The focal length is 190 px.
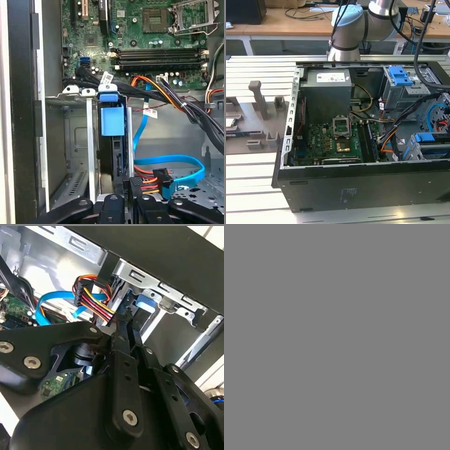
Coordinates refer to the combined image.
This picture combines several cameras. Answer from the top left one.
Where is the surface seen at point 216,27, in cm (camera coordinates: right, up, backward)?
(16.6, 13.4, -29.1)

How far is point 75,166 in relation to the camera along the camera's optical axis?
0.324 metres

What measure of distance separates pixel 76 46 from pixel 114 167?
222 millimetres

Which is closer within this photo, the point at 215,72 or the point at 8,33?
the point at 8,33

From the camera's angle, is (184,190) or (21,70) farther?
(184,190)

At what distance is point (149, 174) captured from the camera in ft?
0.702

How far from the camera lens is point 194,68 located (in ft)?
1.027

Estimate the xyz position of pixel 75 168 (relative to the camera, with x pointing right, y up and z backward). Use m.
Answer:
(-0.064, -0.099, -0.324)

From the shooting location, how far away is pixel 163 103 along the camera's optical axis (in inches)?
11.20

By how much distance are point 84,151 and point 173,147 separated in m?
0.158

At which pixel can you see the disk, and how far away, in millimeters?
(106, 158), 176 millimeters

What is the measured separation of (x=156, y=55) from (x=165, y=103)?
87 millimetres

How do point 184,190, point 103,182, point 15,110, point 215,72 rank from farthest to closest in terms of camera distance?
point 215,72
point 184,190
point 103,182
point 15,110

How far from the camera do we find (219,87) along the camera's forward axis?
0.320 m

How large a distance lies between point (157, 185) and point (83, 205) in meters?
0.089

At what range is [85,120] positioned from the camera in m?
0.327

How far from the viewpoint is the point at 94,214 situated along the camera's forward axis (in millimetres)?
104

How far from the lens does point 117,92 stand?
0.173 meters
